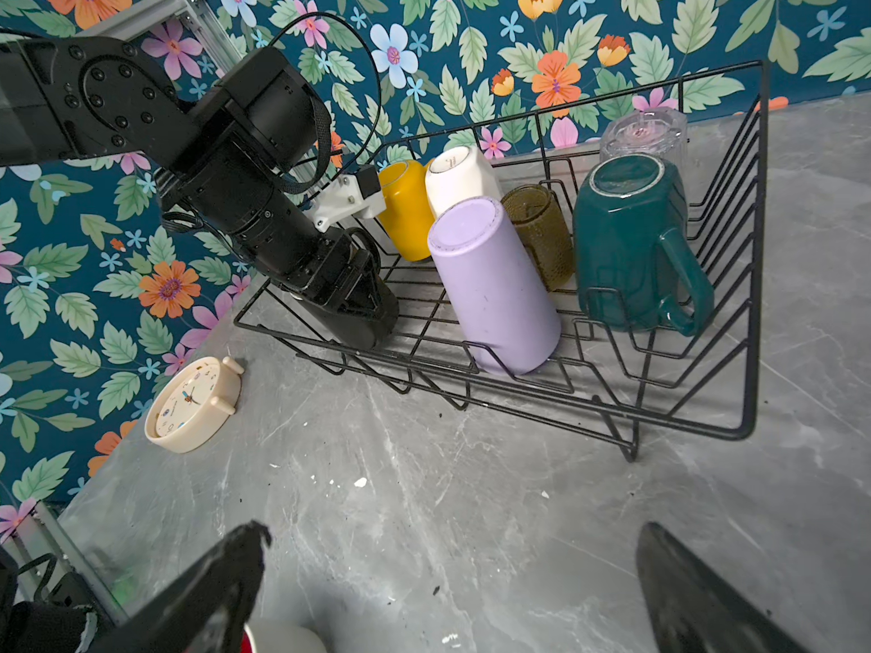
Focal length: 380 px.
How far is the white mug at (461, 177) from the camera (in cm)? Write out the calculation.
True span ~ 7.0 cm
Edges: (426, 188), (493, 169)
Apparent span = sqrt((493 - 426)**2 + (188 - 169)**2) = 70 px
Depth = focal length * true span / apparent span = 380 * 7.0 / 70 = 38.0 cm
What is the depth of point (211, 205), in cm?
28.5
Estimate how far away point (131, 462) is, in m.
0.547
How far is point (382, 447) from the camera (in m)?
0.381
